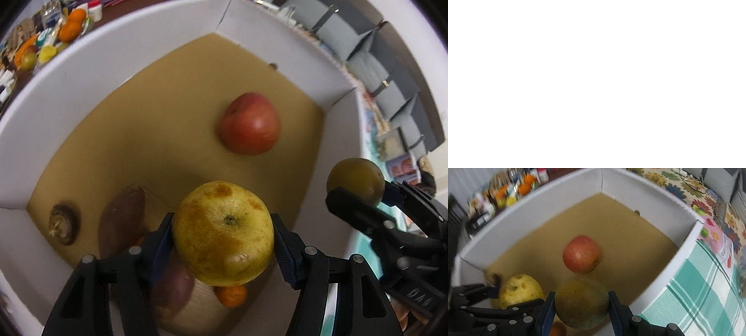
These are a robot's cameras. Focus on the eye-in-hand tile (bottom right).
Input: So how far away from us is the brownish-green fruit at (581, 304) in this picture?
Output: 3.8 in
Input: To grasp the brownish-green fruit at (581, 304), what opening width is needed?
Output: 1.9 in
